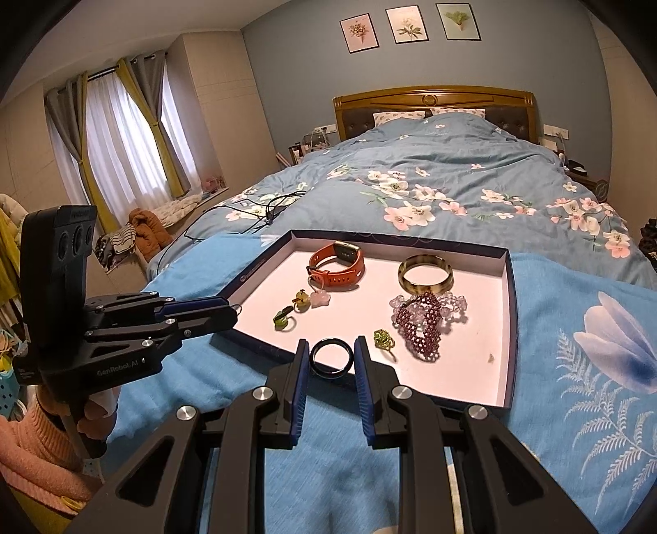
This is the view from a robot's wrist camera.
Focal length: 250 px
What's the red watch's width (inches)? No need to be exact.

From the image, the width of the red watch is estimated at 3 inches.

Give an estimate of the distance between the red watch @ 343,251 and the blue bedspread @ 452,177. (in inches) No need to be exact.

A string stretched from the red watch @ 343,251 to the blue bedspread @ 452,177 would measure 29 inches.

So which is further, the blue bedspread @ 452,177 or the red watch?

Between the blue bedspread @ 452,177 and the red watch, the more distant from the lens is the blue bedspread.

